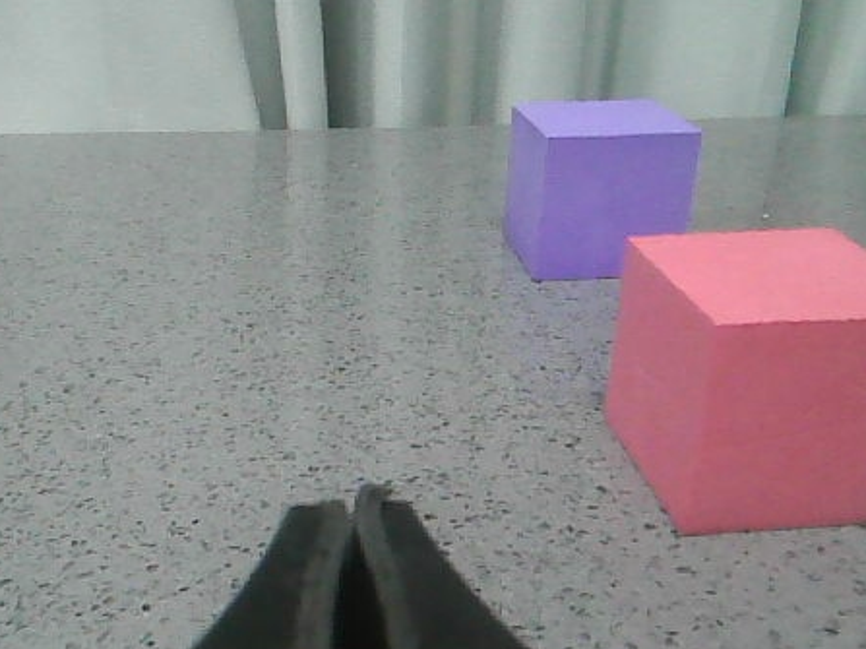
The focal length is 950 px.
Sorting objects by depth in ascending order, with depth measured from the camera, which comes first, the pink-red cube at (777, 374) or the purple cube at (601, 183)?
The pink-red cube.
Of left or right, which half of the picture lacks the purple cube at (601, 183)?
Left.
Which half of the photo, left or right, would you crop off to keep the pink-red cube at (777, 374)?
Left.
